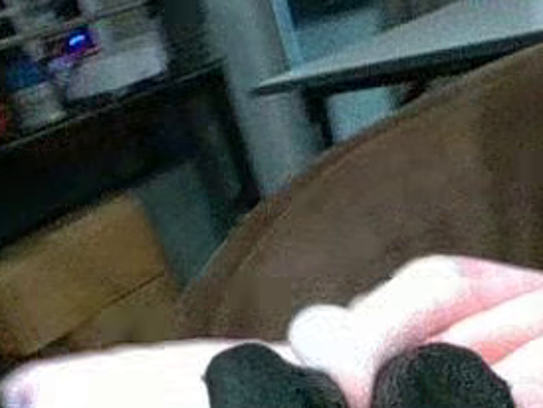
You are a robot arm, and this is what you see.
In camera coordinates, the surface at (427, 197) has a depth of seventy-one centimetres.
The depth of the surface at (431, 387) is eight centimetres.
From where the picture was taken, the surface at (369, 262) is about seventy-one centimetres away.
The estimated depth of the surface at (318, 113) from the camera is one hundred ten centimetres.
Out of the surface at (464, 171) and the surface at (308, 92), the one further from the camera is the surface at (308, 92).
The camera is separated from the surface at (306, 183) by seventy-five centimetres.
